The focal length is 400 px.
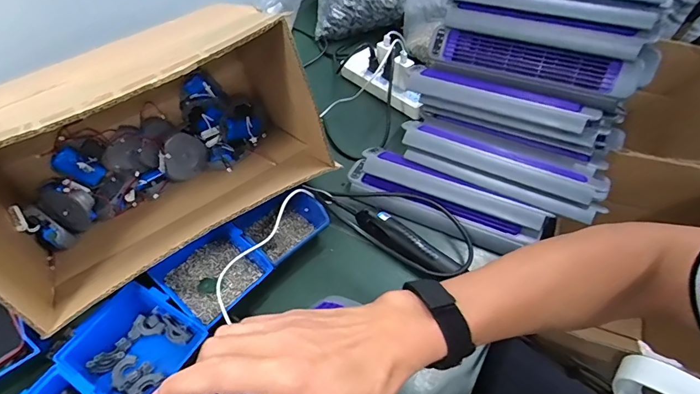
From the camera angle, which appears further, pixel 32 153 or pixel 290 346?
pixel 32 153

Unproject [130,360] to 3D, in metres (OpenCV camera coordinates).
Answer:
(-0.276, 0.206, 0.509)

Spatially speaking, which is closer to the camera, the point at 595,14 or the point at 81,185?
the point at 595,14

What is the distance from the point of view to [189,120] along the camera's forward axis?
0.682 m

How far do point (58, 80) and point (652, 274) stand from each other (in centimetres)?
61.4

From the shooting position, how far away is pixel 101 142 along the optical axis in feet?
2.159

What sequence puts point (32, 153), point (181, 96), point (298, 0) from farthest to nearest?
point (298, 0)
point (181, 96)
point (32, 153)

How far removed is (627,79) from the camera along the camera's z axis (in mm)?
587

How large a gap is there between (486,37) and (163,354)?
650mm

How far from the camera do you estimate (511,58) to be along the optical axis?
24.57 inches

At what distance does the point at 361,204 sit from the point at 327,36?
541 mm

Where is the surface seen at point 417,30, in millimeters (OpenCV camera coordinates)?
(151, -371, 903)

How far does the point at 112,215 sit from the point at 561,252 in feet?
2.062

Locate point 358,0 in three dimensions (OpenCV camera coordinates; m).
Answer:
(0.019, -0.457, 0.943)

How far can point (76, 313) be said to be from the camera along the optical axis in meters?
0.466

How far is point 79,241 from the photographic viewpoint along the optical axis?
60.8 cm

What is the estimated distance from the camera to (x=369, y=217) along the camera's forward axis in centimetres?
59.8

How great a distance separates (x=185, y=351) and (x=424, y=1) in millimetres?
812

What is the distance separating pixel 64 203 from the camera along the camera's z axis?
0.608m

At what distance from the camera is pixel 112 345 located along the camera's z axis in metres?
0.515

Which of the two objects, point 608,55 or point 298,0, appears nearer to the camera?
point 608,55

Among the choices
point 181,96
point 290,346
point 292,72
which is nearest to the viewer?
point 290,346

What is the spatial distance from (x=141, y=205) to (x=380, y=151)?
0.398 m
